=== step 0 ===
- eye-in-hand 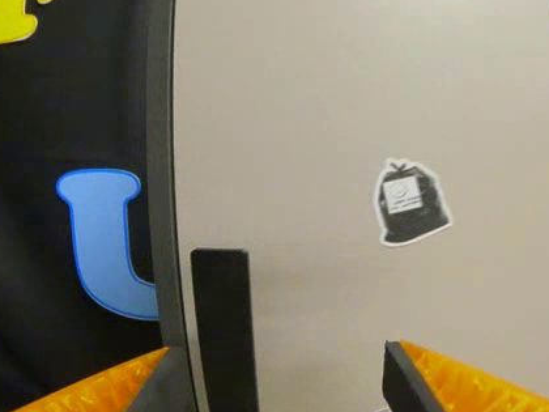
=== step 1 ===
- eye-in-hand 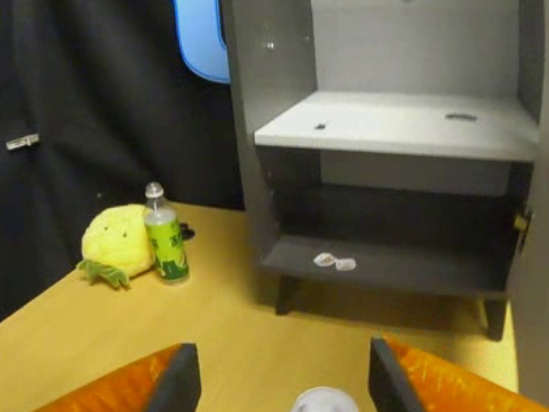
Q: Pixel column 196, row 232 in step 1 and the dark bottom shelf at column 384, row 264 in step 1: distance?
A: 48.8 centimetres
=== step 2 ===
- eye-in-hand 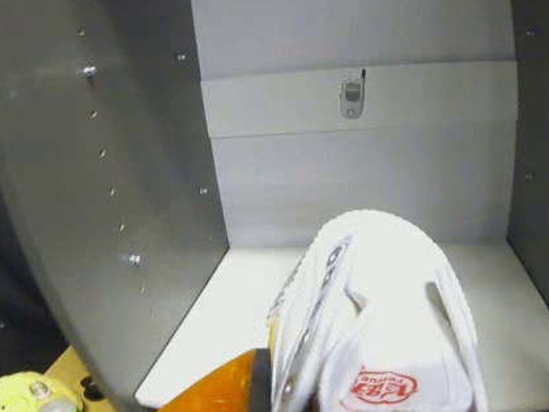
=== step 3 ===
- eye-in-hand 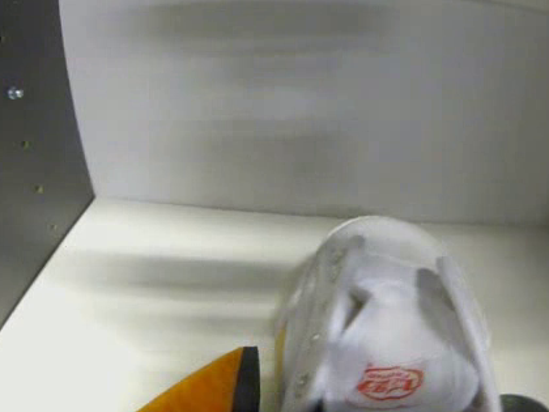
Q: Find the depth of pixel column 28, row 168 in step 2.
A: 19.0 centimetres
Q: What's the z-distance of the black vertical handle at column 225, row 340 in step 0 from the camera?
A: 23.7 centimetres
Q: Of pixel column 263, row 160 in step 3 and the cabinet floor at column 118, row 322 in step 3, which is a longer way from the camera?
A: pixel column 263, row 160 in step 3
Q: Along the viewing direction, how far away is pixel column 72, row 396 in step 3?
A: 16.1 centimetres
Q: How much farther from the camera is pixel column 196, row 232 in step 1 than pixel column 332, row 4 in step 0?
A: 72.3 centimetres
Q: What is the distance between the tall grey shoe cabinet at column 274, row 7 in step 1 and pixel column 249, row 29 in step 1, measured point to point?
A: 9.3 centimetres
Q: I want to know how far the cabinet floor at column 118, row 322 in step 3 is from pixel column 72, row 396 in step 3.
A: 5.4 centimetres
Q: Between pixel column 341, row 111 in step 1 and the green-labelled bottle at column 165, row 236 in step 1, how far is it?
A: 37.0 centimetres
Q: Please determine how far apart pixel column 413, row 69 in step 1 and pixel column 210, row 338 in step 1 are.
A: 58.4 centimetres
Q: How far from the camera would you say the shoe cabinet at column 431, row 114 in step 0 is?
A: 20.8 centimetres
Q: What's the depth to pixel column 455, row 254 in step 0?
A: 21.7 centimetres
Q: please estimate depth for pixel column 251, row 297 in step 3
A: 22.4 centimetres
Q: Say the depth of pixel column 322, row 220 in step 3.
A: 27.9 centimetres
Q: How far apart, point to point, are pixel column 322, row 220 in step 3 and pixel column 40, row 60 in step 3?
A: 20.6 centimetres
